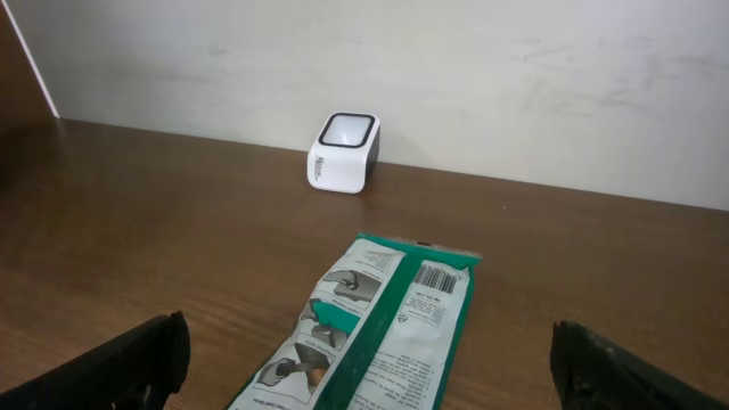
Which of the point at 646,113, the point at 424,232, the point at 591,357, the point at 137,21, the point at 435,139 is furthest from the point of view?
the point at 137,21

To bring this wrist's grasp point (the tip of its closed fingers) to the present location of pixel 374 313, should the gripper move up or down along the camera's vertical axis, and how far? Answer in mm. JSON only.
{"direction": "down", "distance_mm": 58}

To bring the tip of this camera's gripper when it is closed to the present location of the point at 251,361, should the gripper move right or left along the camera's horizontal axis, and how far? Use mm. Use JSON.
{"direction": "left", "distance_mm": 88}

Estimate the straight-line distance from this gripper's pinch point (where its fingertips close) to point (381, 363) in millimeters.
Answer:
198

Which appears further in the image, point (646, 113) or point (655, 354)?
point (646, 113)

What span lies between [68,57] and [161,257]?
2.315 feet

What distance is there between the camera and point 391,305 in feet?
1.059

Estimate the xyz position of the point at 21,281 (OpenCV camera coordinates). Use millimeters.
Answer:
(-351, 81, 378)

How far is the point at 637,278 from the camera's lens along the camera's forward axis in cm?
38.1

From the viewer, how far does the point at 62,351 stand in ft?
0.989

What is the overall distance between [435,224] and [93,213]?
0.463m

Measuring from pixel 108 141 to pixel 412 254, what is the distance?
71.4 centimetres

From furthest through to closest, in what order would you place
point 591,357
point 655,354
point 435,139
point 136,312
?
1. point 435,139
2. point 136,312
3. point 655,354
4. point 591,357

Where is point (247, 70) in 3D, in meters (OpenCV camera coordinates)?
(-0.208, -0.245, 0.676)

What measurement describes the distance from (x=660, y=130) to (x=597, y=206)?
0.126 m

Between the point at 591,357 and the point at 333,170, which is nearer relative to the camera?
the point at 591,357

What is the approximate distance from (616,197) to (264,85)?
607 millimetres

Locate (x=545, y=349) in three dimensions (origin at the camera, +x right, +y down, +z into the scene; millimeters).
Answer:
(152, 120, 304)

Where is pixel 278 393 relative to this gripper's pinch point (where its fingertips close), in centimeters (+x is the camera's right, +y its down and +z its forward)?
(-5.6, 9.4, 15.5)

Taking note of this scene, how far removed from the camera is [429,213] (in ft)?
1.646

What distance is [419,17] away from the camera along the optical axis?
536mm

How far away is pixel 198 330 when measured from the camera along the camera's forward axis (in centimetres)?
32.1

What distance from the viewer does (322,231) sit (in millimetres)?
461

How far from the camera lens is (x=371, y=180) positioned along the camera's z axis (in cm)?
59.4

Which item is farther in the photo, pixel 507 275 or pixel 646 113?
pixel 646 113

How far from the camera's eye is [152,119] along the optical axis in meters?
0.814

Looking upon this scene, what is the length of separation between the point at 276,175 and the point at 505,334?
16.67 inches
